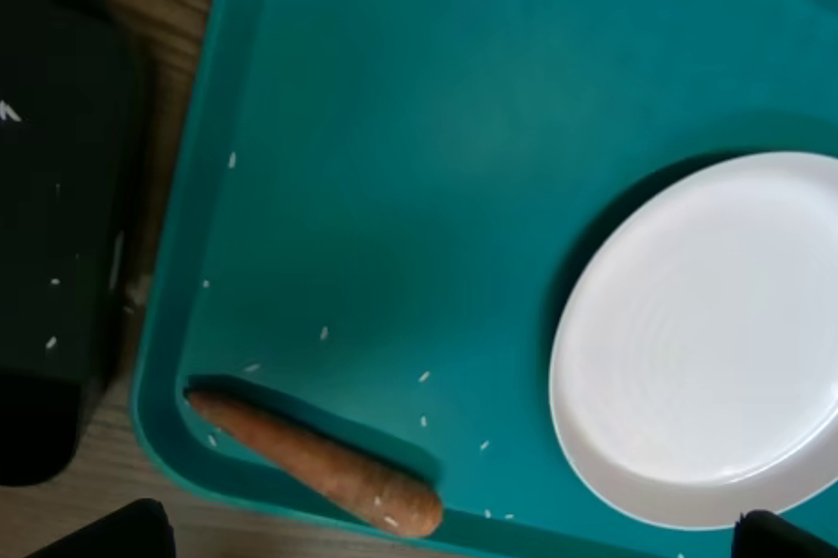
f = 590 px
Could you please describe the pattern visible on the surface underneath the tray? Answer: The surface has a brown wood-grain pattern.
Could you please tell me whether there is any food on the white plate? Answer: No, the white plate is empty.
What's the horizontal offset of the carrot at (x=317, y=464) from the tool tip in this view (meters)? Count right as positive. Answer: -0.061
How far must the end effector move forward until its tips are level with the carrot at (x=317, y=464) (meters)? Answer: 0.139
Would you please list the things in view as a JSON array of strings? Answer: ["teal tray", "white plate", "carrot", "small white rice-like grains", "black object with rounded corners", "wooden surface", "black gripper tips"]
